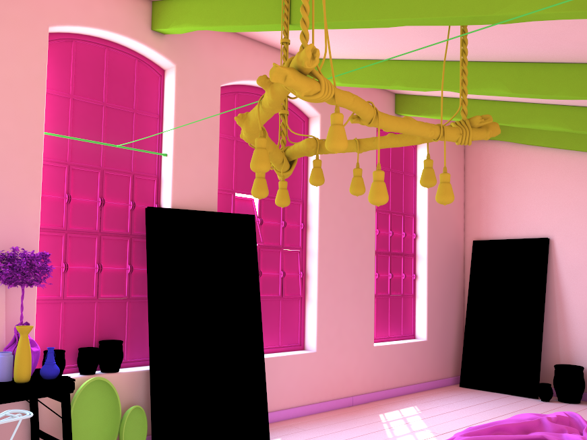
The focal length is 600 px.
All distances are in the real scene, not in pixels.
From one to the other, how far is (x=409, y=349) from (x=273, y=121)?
146 inches

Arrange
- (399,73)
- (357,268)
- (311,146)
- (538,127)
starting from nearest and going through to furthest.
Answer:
(311,146) < (399,73) < (538,127) < (357,268)

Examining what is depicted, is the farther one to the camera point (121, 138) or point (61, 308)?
point (121, 138)

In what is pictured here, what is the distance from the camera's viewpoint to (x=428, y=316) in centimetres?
864

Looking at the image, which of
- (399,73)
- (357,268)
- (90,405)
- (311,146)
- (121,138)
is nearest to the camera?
(311,146)

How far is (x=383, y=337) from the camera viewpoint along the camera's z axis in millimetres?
8204

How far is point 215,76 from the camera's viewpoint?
613 centimetres

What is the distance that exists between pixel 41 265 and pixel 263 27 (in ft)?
7.95

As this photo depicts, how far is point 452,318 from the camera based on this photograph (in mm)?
9080

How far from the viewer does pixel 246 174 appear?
6.64m

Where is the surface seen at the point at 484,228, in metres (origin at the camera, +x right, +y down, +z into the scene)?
(2.94, 0.13, 9.21)

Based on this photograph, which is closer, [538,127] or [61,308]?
[61,308]

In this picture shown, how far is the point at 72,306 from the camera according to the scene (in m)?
5.15

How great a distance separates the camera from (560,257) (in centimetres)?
837

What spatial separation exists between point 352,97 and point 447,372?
707 cm

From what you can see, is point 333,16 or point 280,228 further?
point 280,228

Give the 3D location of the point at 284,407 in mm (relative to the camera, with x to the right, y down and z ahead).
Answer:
(-97, 2081, 6548)

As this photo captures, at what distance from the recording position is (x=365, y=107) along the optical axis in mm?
2905

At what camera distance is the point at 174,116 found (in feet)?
18.9

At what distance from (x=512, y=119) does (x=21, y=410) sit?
599 centimetres

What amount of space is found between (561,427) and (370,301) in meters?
3.28

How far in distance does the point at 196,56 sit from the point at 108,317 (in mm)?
2677

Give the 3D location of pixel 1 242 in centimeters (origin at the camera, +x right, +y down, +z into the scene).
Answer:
(-225, 17, 456)
